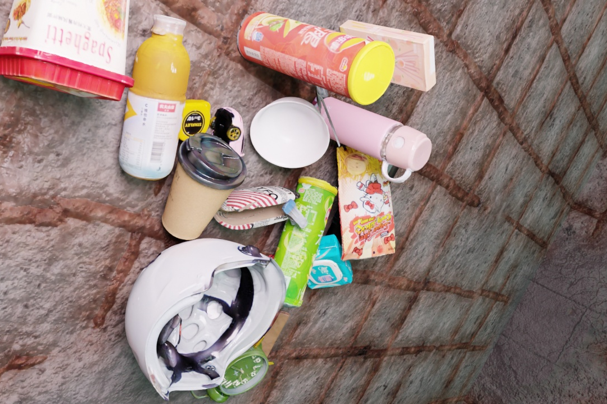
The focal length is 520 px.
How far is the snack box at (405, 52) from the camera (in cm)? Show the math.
Edges: (339, 30), (434, 48)
True size parallel to the image plane ≈ 14.9 cm
Apparent size = sqrt((434 - 339)^2 + (48 - 30)^2) = 97 px
Distance = focal length * true size / apparent size = 520 * 14.9 / 97 = 79.9 cm
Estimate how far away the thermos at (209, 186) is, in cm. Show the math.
Edges: (228, 145), (163, 226)
True size parallel to the image plane ≈ 14.0 cm
Apparent size = sqrt((228 - 163)^2 + (226 - 145)^2) = 104 px
Distance = focal length * true size / apparent size = 520 * 14.0 / 104 = 70.0 cm
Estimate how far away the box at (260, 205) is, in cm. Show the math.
Edges: (213, 218), (303, 215)
True size parallel to the image plane ≈ 14.3 cm
Apparent size = sqrt((303 - 213)^2 + (218 - 215)^2) = 90 px
Distance = focal length * true size / apparent size = 520 * 14.3 / 90 = 82.6 cm
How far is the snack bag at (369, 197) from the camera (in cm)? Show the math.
Edges: (354, 149), (362, 259)
True size parallel to the image plane ≈ 20.1 cm
Apparent size = sqrt((362 - 354)^2 + (259 - 149)^2) = 110 px
Distance = focal length * true size / apparent size = 520 * 20.1 / 110 = 95.0 cm
